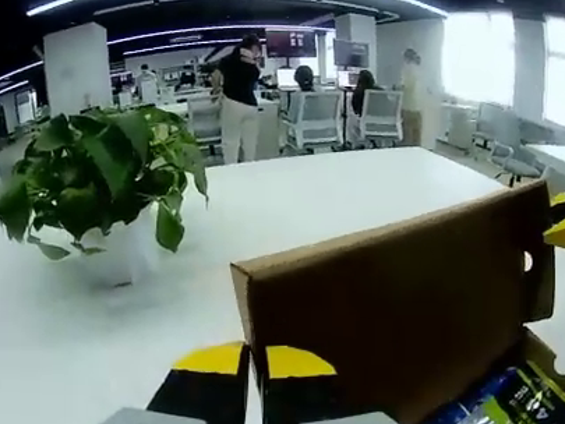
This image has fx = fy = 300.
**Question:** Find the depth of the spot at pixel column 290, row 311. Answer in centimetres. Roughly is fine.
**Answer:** roughly 12 centimetres

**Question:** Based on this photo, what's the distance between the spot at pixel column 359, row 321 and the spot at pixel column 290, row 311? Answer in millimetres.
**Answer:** roughly 40 millimetres

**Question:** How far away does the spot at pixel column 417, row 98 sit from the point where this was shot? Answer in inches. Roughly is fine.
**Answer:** roughly 121 inches

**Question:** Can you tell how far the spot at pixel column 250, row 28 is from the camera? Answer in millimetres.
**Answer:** roughly 5272 millimetres

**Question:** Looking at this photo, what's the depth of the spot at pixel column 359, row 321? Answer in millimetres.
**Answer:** roughly 133 millimetres

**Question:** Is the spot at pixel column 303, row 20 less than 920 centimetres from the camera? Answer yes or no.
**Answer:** yes

